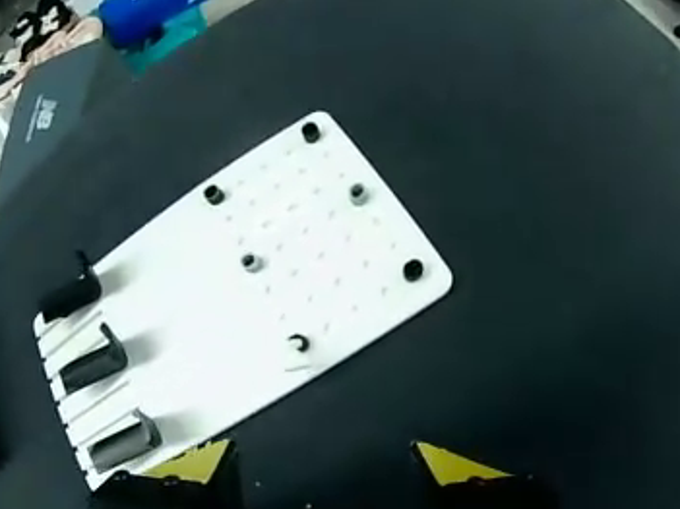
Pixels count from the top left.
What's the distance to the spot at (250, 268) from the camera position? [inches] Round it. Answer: About 10 in.
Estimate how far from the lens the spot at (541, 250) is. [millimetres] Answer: 243 mm or so.
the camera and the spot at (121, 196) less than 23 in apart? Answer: yes
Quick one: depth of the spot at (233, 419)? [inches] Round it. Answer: 9 in.
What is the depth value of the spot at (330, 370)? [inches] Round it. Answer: About 9 in from the camera.
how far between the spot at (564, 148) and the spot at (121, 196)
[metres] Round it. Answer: About 0.35 m.
